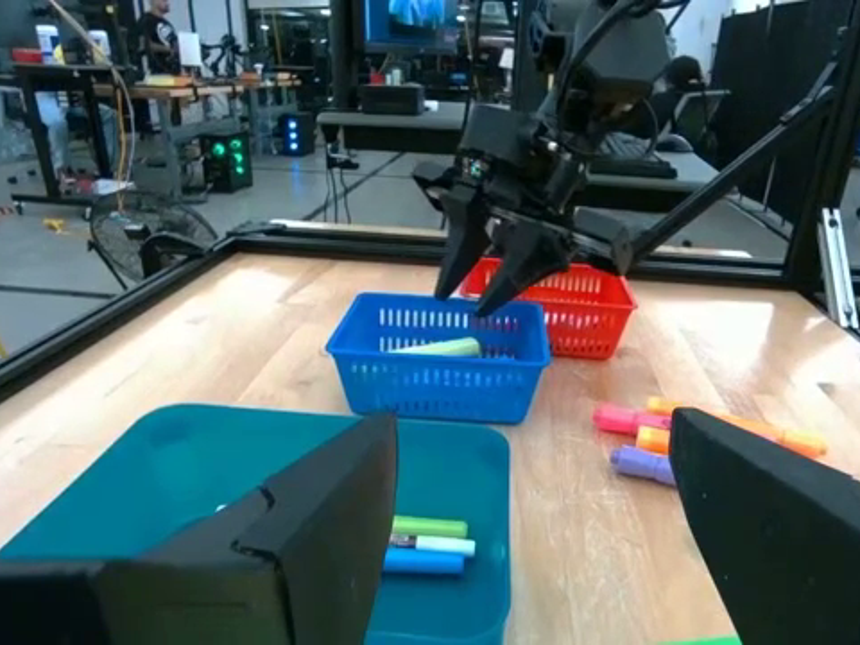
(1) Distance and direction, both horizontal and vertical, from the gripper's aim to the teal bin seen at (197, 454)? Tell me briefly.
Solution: Move 0.162 metres left and 0.116 metres down.
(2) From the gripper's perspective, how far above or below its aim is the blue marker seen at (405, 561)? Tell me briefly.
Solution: Around 0.153 metres down, I think.
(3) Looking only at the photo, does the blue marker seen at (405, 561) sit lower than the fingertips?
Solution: Yes.
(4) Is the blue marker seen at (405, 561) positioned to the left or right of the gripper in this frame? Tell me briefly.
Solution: My answer: left.
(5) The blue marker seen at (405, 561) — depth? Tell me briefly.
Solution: It's about 0.290 metres away.
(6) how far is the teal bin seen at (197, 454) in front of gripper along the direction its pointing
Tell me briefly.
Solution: Roughly 0.175 metres.
